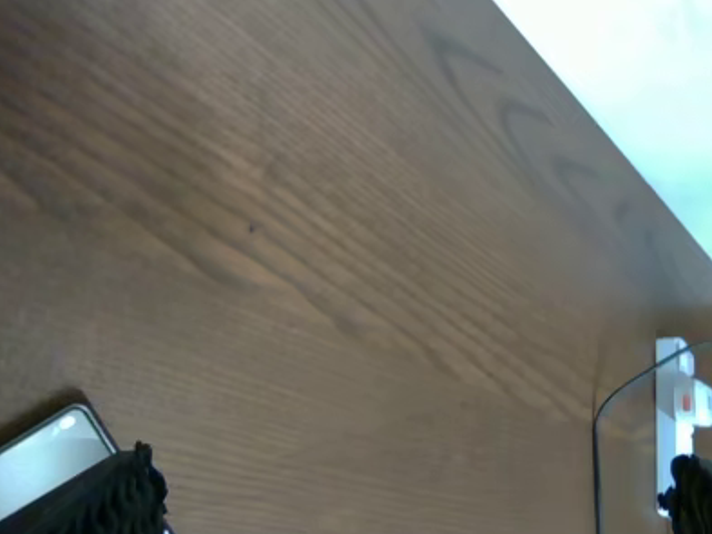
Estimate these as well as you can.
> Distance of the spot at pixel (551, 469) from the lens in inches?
That's 19.1 in.
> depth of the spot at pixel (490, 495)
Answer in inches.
16.6 in from the camera.
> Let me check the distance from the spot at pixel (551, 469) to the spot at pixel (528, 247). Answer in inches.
About 7.7 in, straight-line.
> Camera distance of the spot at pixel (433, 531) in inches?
14.8 in or so.
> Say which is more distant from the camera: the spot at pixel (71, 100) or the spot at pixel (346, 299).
The spot at pixel (346, 299) is deeper.
